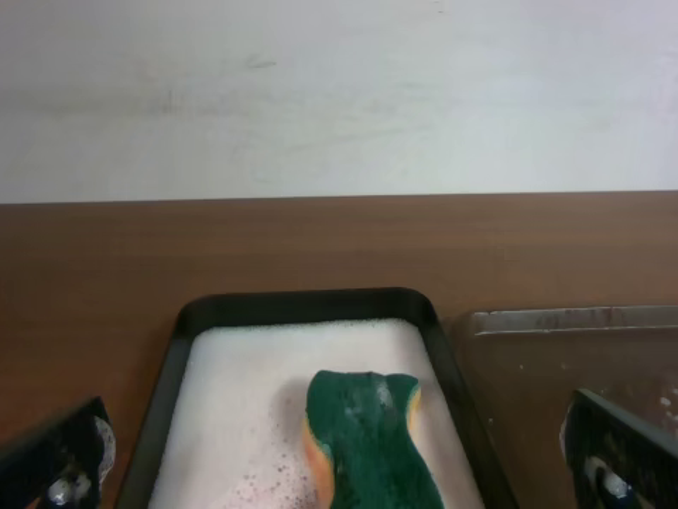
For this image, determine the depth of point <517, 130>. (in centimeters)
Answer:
around 60.9 centimeters
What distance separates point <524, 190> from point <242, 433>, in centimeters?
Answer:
around 53.4 centimeters
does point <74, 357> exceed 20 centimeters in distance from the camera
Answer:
yes
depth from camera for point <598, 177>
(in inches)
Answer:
around 25.6 inches
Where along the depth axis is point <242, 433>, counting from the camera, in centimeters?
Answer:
around 27.6 centimeters
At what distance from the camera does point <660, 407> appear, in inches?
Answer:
around 12.1 inches
